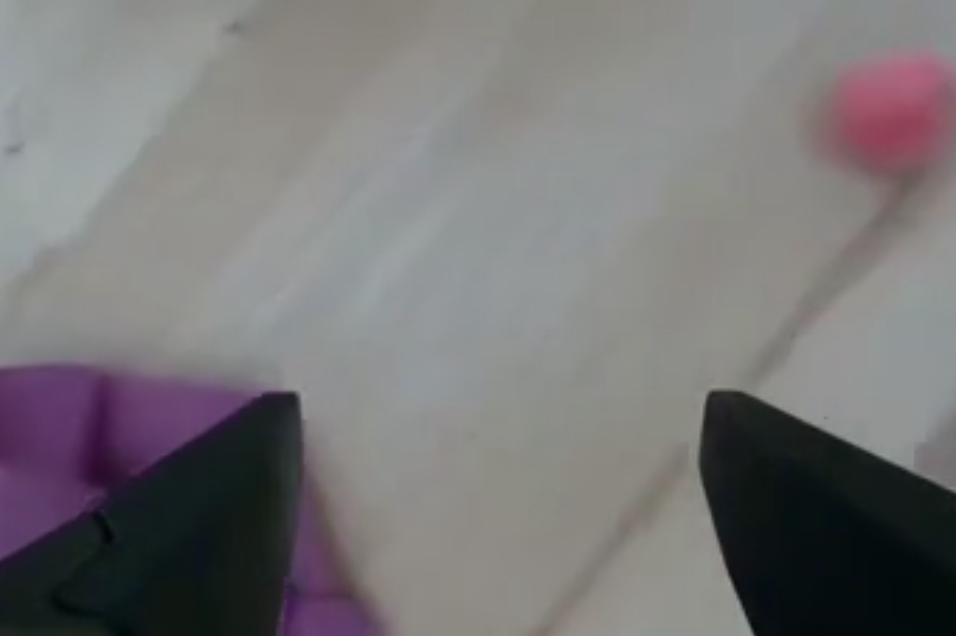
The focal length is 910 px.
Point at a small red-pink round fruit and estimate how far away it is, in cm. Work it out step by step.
Location: (898, 91)
Endpoints: (895, 57), (895, 173)
Size in the image = 173 − 57 = 116 px
True size ≈ 3.0 cm
Depth = focal length × true size / size in the image = 910 × 3.0 / 116 = 23.5 cm
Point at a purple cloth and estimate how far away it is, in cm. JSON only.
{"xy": [15, 440], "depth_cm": 25.1}
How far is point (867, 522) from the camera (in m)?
0.073
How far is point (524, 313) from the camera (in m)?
0.265
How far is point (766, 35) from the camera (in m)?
0.260
